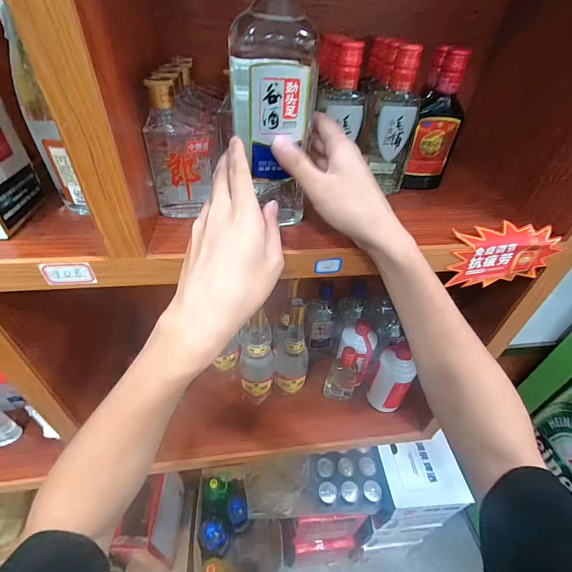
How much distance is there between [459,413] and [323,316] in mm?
428

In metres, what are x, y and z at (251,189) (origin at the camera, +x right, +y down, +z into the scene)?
(-0.028, -0.079, 0.259)

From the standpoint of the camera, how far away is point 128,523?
3.443 ft

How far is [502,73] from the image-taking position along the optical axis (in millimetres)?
428

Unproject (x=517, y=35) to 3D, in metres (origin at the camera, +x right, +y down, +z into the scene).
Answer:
(0.304, -0.329, 0.414)

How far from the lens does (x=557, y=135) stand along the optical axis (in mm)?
363

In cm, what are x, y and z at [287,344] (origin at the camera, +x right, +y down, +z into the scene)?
(0.4, 11.7, 62.7)

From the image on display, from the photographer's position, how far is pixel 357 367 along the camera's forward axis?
0.680 meters

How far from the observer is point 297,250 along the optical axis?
0.318 metres

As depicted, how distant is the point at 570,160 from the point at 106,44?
1.517ft

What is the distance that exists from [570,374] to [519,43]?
92.5cm

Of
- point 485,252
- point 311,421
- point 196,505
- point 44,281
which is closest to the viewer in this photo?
point 44,281

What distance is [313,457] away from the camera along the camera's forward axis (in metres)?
0.986

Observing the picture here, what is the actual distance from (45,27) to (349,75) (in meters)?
0.266

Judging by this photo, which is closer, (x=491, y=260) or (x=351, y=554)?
(x=491, y=260)

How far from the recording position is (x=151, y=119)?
11.71 inches

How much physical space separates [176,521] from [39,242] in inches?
49.43

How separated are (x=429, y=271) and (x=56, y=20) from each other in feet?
1.037

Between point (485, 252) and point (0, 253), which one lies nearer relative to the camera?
point (0, 253)

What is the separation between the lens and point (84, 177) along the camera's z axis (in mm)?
240

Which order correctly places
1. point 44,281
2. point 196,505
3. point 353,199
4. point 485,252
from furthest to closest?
point 196,505 > point 485,252 > point 44,281 > point 353,199

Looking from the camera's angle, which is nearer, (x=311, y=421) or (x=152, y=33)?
(x=152, y=33)

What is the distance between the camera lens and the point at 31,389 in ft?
1.273
